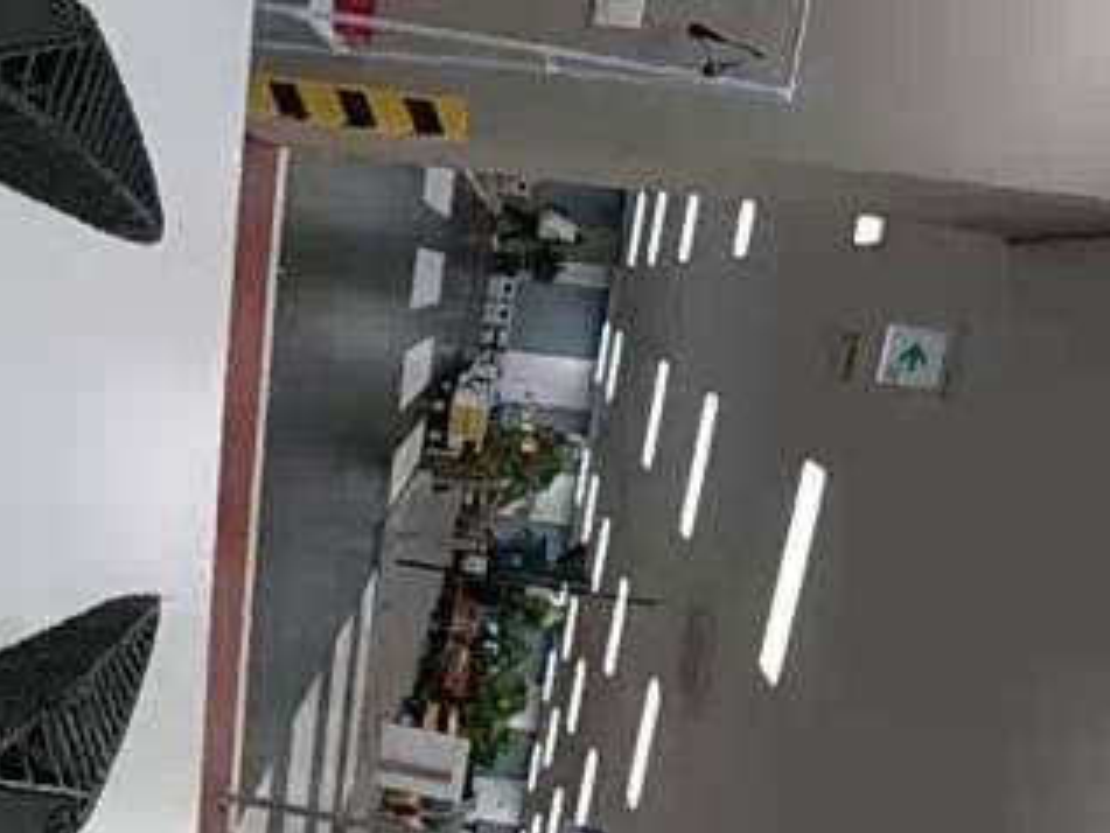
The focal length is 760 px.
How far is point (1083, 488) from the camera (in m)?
2.24
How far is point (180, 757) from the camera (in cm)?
65.2
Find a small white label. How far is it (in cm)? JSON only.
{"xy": [915, 344], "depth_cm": 290.6}
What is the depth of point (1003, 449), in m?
2.61
